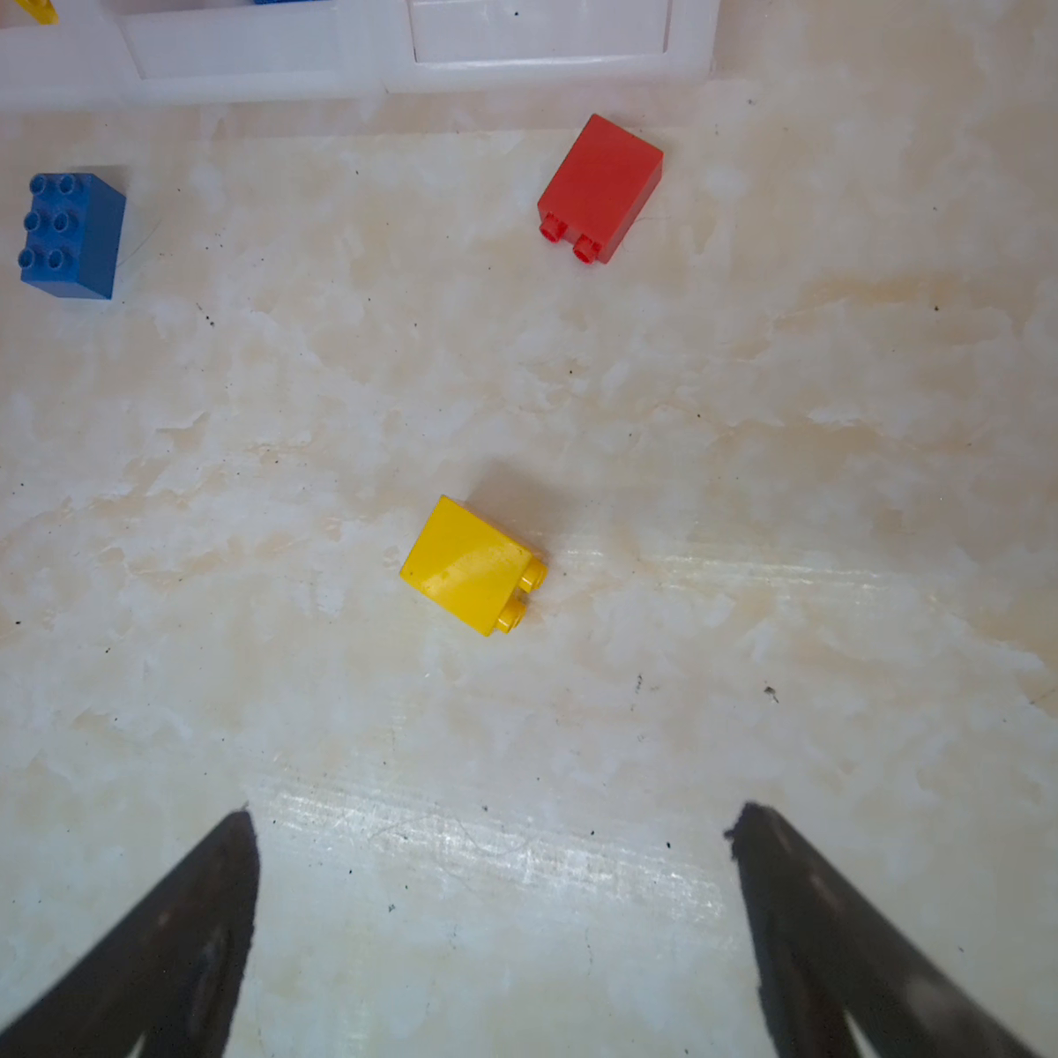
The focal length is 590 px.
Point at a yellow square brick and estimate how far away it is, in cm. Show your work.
Pixel: (472, 562)
Endpoints: (447, 610), (499, 530)
Size in pixels = √((499 − 447)² + (610 − 530)²) = 95 px
Real size ≈ 3.2 cm
Distance = focal length × real size / size in pixels = 590 × 3.2 / 95 = 19.9 cm
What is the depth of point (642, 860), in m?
0.217
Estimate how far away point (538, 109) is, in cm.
24.6
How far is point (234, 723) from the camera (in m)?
0.255
